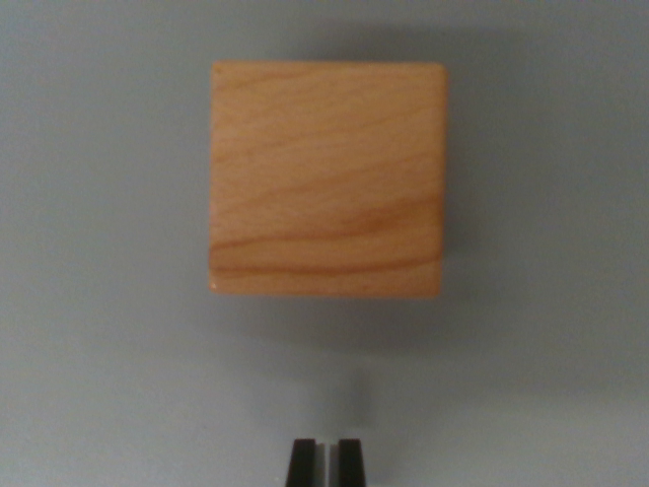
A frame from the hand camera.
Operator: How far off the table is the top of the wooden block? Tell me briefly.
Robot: It reaches 0.044 m.
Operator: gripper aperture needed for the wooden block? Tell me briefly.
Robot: Somewhere near 0.043 m.
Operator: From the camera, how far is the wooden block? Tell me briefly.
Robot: Depth: 0.116 m.
